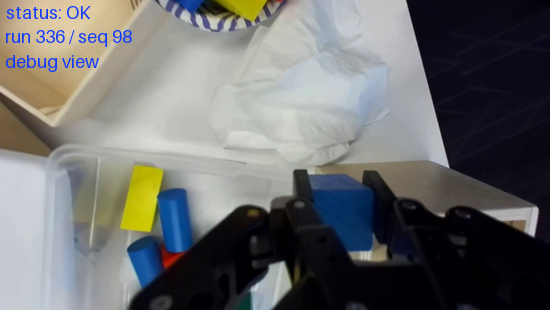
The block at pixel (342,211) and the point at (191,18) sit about 221 mm from each other.
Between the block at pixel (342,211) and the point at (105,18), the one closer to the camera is the block at pixel (342,211).
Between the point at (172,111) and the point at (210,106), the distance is 56 mm.
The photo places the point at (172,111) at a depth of 328 mm.
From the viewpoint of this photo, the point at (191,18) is 276 mm away.
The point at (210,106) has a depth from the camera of 297 mm.
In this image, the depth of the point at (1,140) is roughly 259 mm.
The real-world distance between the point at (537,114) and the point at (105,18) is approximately 1567 mm.
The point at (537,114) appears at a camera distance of 1282 mm.
